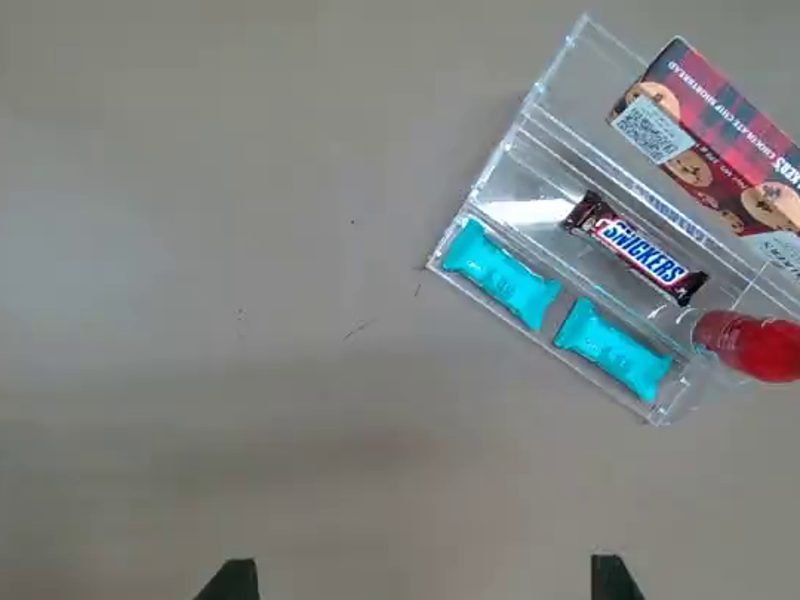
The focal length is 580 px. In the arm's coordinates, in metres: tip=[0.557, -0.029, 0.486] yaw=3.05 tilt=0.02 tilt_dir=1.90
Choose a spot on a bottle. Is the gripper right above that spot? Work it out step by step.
Bottle: pixel (774, 348)
Going straight down, the gripper lands at: (451, 351)
Error right in the image ≈ 0.242 m
Error up in the image ≈ 0.023 m
Image right, in the arm's axes = (cos(yaw), sin(yaw)) = (cos(3.05), sin(3.05)) = (-0.996, 0.091)
Image up, in the arm's axes = (-sin(yaw), cos(yaw)) = (-0.091, -0.996)
Move = error right × image right + error up × image up = 0.242 × (-0.996, 0.091) + 0.023 × (-0.091, -0.996) = (-0.243, -0.001) m
Goal = tip + move = (0.557, -0.029) + (-0.243, -0.001) = (0.314, -0.030) m
Distance to move = √((-0.243)² + (-0.001)²) = 0.243 m
Lined up (within 0.02 m)? 0.243 ≥ 0.02, so no
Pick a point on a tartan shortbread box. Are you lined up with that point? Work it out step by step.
Tartan shortbread box: pixel (694, 125)
Going straight down, the gripper lands at: (451, 351)
Error right in the image ≈ 0.163 m
Error up in the image ≈ 0.175 m
Image right, in the arm's axes = (cos(yaw), sin(yaw)) = (cos(3.05), sin(3.05)) = (-0.996, 0.091)
Image up, in the arm's axes = (-sin(yaw), cos(yaw)) = (-0.091, -0.996)
Move = error right × image right + error up × image up = 0.163 × (-0.996, 0.091) + 0.175 × (-0.091, -0.996) = (-0.178, -0.159) m
Goal = tip + move = (0.557, -0.029) + (-0.178, -0.159) = (0.379, -0.188) m
Distance to move = √((-0.178)² + (-0.159)²) = 0.239 m
Lined up (within 0.02 m)? 0.239 ≥ 0.02, so no
